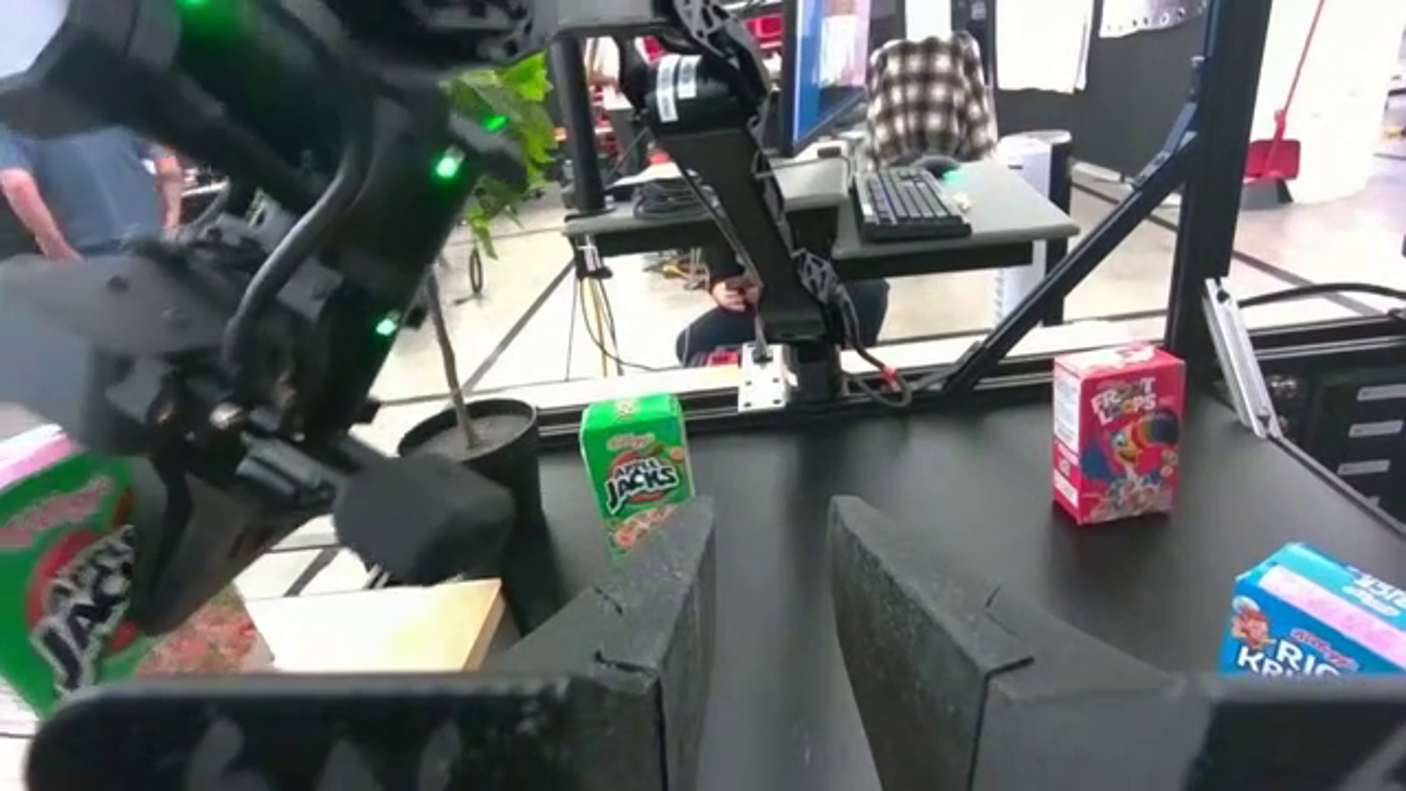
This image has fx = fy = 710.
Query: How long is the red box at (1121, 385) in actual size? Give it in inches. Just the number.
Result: 5
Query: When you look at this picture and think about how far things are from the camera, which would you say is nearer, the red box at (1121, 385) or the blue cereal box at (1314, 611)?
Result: blue cereal box
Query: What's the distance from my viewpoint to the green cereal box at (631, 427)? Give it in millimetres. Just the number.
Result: 527
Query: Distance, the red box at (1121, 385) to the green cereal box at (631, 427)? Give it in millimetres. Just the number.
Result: 344
